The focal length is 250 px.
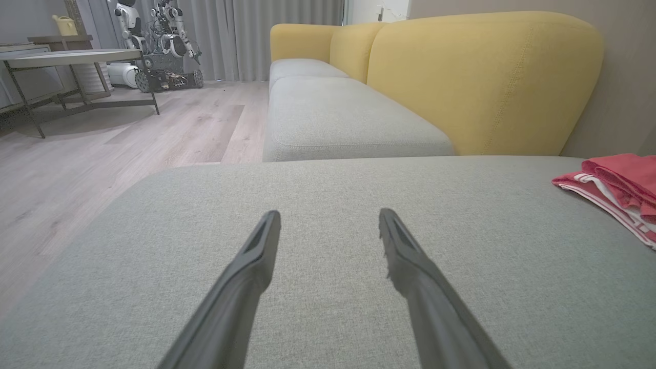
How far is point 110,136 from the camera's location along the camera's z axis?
1530 millimetres

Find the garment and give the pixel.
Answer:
(615,184)

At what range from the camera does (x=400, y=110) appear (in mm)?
893

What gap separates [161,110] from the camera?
2.045 metres

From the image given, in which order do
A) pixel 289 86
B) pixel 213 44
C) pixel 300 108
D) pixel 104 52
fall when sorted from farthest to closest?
pixel 213 44 > pixel 104 52 > pixel 289 86 > pixel 300 108

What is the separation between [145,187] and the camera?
1.327 feet

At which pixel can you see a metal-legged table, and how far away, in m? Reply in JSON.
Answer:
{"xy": [76, 61], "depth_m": 1.388}

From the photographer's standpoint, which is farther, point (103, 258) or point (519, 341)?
point (103, 258)

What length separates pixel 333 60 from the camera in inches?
96.23

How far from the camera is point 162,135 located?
1589 mm

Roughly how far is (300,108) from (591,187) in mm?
751

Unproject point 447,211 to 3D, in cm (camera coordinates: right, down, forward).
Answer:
(16.3, 2.2, 33.9)

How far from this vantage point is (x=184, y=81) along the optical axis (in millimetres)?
2795

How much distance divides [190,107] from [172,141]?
0.838 m

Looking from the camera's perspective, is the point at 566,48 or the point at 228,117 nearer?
the point at 566,48

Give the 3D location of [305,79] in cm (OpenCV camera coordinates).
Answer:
(-12.0, -63.0, 135.7)

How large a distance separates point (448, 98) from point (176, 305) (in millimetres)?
915

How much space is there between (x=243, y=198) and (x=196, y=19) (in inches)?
146.16

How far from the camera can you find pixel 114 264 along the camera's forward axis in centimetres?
26.1
